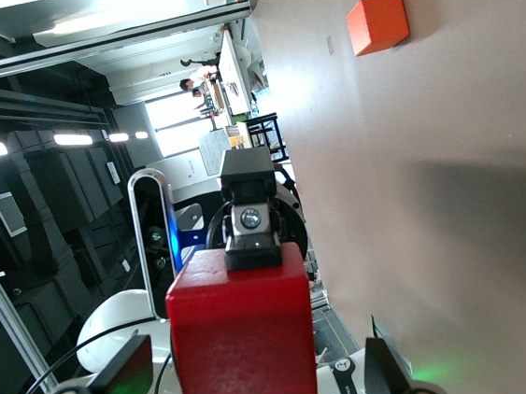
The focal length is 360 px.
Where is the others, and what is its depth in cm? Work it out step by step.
Position in the image: (378, 22)
Opposite edges: (349, 30), (406, 16)
Size in pixels = √((406 − 349)² + (30 − 16)²) = 59 px
Physical size ≈ 6.8 cm
Distance from the camera = focal length × physical size / size in pixels = 360 × 6.8 / 59 = 41.5 cm
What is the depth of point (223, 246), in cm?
29.8
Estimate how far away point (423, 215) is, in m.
0.497
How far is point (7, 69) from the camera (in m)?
1.085
